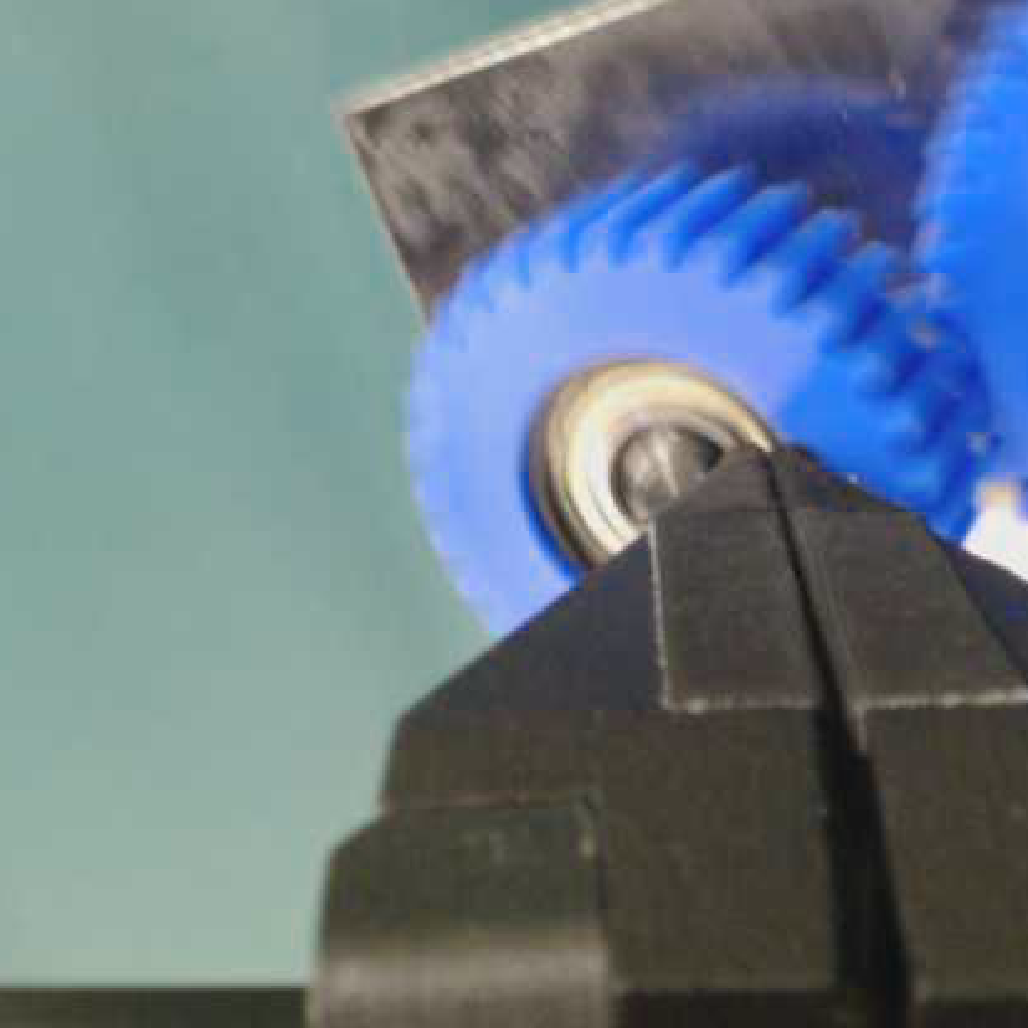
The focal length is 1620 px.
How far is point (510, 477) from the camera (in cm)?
18.0
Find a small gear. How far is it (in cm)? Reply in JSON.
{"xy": [691, 314], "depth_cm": 16.1}
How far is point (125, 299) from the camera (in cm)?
25.9
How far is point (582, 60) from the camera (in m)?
0.212
